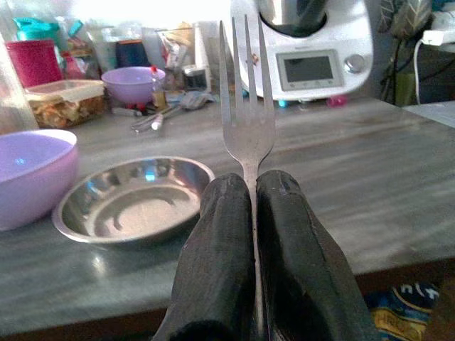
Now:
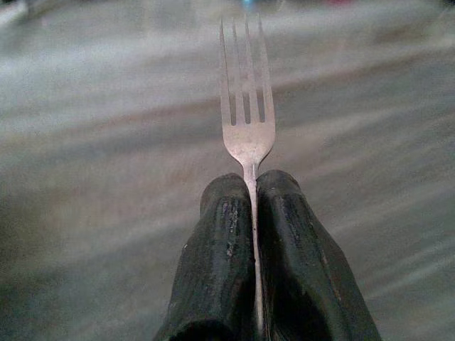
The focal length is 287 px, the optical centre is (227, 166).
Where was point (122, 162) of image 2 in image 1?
hidden
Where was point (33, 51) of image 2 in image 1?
[183, 134]
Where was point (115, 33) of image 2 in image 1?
[221, 124]
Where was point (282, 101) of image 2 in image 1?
[317, 148]
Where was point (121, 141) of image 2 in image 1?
hidden
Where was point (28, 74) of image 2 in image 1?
[188, 143]
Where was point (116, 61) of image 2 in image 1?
hidden
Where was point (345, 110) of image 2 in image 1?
[347, 151]
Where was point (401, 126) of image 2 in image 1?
[374, 155]
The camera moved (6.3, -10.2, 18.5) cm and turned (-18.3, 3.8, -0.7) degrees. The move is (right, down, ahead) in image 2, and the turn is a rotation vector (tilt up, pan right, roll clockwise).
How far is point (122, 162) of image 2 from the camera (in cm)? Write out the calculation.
In image 1: hidden, so can't triangulate
Depth by eye ~ 14.4 cm
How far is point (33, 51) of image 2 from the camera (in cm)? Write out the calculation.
In image 1: (183, 134)
Lens distortion: small
Corrected for the turn = (183, 134) rotated by (18.3, -3.8, 0.7) degrees = (159, 32)
Shift in x = 159 - 33 = 126 px
Pixels from centre = 159 - 227 = -68 px
Depth = (focal length * move right - pixels from centre * move ahead) / shift = (287 * 6.3 - (-68) * 18.5) / 126 = (1808.1 - (-1258)) / 126 = 3066.1 / 126 = 24.3 cm
